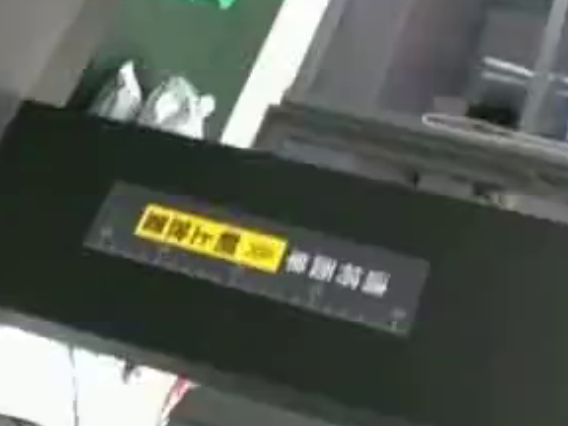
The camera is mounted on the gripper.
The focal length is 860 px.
The spot at pixel x=32, y=237 — depth? [centimetres] Say it as you would aloud. forty-eight centimetres
How far is the spot at pixel x=275, y=267 to the spot at pixel x=288, y=322? [centimetres] Say it as you would aloud. three centimetres
Let me know the depth of the spot at pixel x=192, y=314. [centimetres] Say it as you would aloud. forty-four centimetres
Does the spot at pixel x=288, y=322 or the spot at pixel x=66, y=182 sit farther from the camera? the spot at pixel x=66, y=182
Distance of the spot at pixel x=497, y=334 from camera < 50 centimetres? Reply YES or NO. YES
Please tell me the depth of the spot at pixel x=275, y=267 as seen from the camera. [centimetres] Say it as you would aloud. forty-five centimetres
